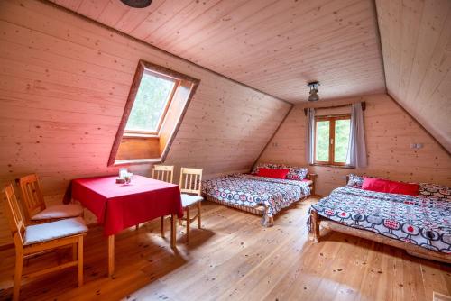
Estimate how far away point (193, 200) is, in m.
2.842
